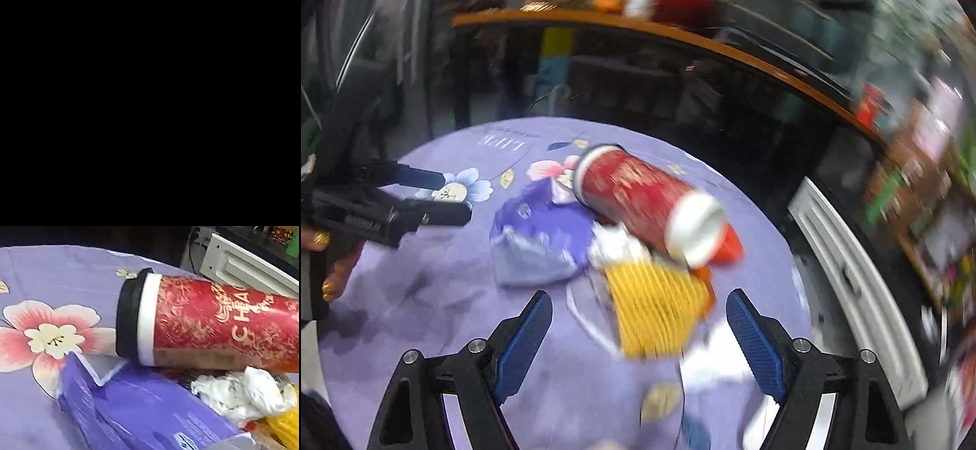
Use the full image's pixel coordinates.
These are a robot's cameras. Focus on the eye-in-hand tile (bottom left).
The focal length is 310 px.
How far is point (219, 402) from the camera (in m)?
0.242
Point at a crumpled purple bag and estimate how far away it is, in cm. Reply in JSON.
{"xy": [141, 439], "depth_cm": 18.2}
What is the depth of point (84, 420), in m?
0.209
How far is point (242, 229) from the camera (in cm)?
92.3
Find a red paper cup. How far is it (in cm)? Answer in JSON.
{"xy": [224, 329], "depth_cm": 22.4}
